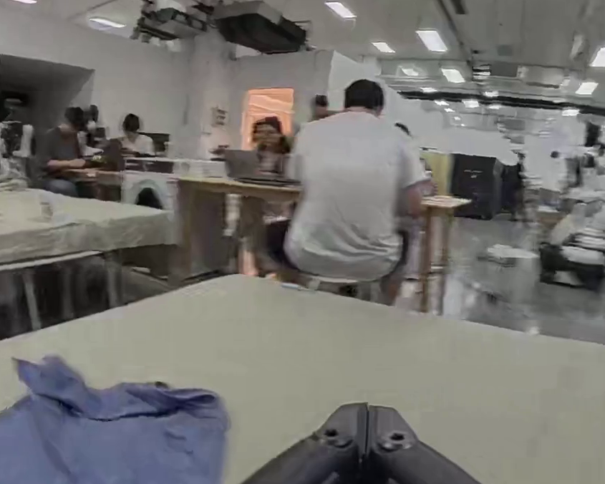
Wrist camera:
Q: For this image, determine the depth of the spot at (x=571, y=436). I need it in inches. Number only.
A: 20.7
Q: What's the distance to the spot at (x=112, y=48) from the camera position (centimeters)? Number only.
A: 641.8
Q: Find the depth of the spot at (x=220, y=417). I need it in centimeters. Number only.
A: 59.4
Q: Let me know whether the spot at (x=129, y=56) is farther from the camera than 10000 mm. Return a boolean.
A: false
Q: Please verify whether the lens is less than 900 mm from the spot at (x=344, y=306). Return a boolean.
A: false
